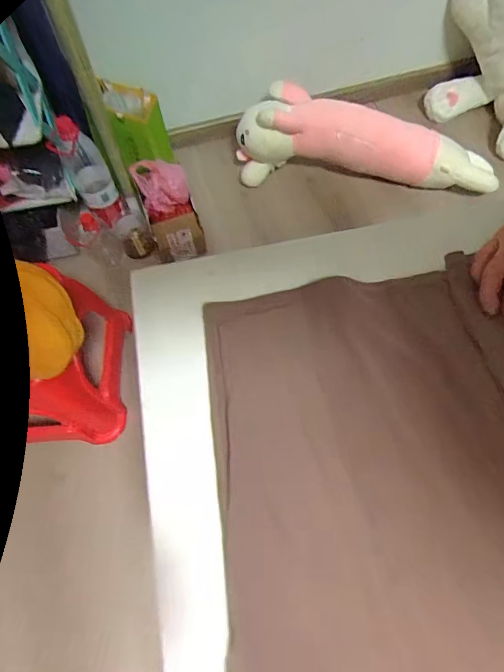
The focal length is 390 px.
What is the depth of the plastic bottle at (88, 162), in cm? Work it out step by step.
Endpoints: (56, 117), (109, 207)
Physical size ~ 22.9 cm
Size in the image = sqrt((109 - 56)**2 + (207 - 117)**2) = 104 px
Depth = focal length * physical size / size in the image = 390 * 22.9 / 104 = 85.9 cm
